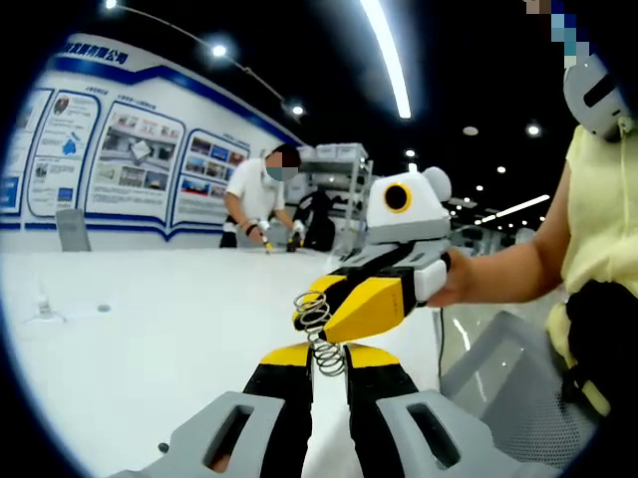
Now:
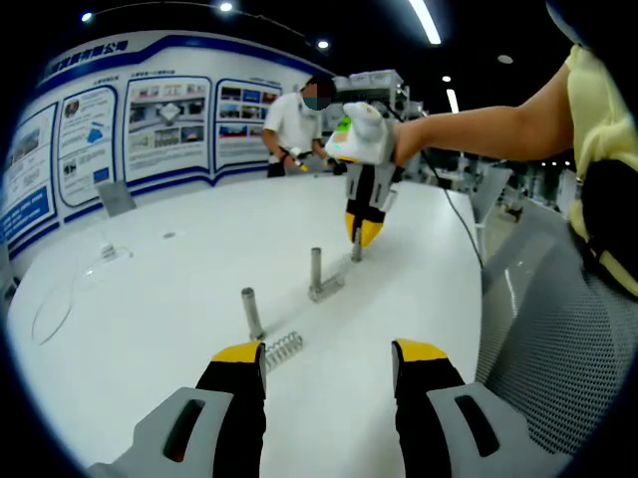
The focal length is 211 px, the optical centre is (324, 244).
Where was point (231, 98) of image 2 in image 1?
[200, 151]
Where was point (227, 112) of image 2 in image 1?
[194, 165]
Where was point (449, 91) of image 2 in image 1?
[411, 165]
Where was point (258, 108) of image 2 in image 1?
[224, 167]
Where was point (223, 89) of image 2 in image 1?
[195, 139]
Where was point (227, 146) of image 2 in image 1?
[187, 202]
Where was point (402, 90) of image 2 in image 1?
[365, 164]
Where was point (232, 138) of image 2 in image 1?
[193, 195]
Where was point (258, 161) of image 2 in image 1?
[215, 224]
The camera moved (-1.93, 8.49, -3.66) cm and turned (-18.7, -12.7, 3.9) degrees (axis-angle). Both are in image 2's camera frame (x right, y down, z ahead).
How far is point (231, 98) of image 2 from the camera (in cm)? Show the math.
Same point in image 1: (200, 151)
Lens distortion: too large to triangulate
Estimated depth: about 175.1 cm
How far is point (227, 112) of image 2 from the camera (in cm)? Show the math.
Same point in image 1: (194, 165)
Lens distortion: too large to triangulate
Estimated depth: about 179.6 cm
